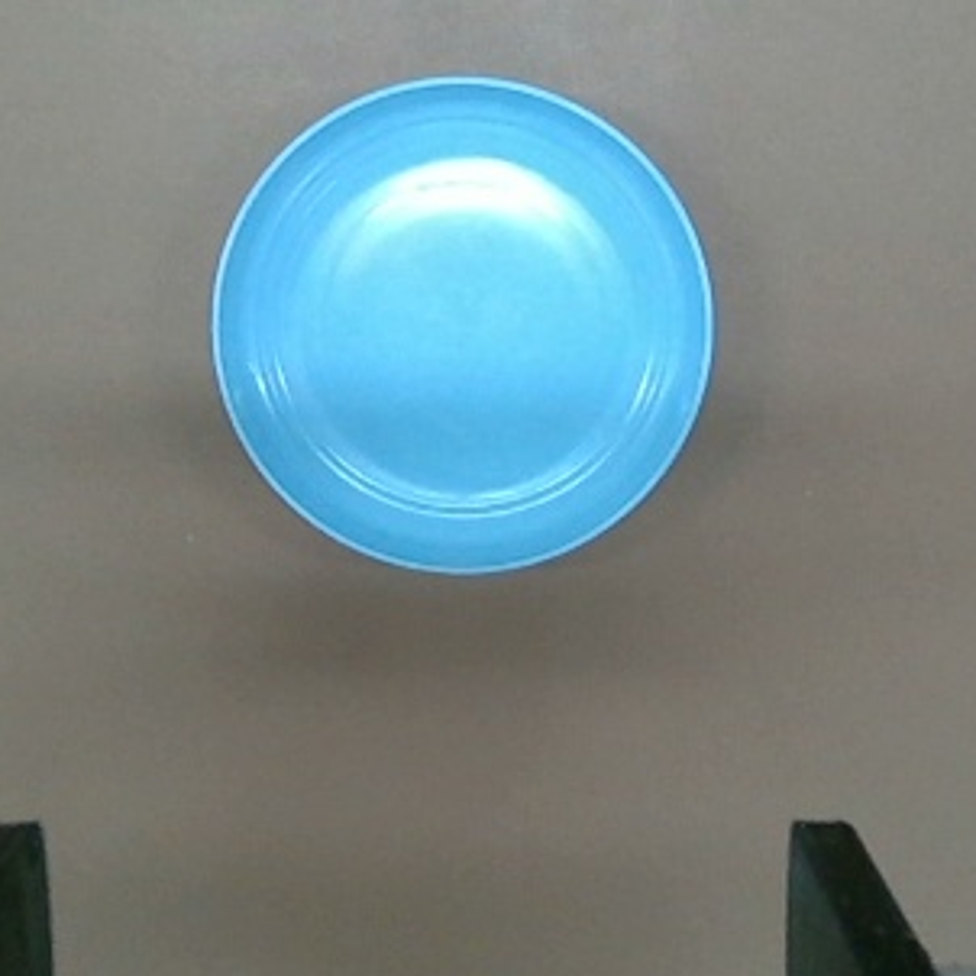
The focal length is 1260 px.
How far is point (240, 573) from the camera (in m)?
0.531
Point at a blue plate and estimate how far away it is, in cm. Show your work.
Pixel: (466, 305)
Edge pixels: (214, 324), (712, 324)
Span in the image = 712 - 214 = 498 px
Physical span: about 19.7 cm
Depth = focal length * physical span / span in the image = 1260 * 19.7 / 498 = 49.8 cm
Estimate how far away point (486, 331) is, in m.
0.513
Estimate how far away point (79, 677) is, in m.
0.537
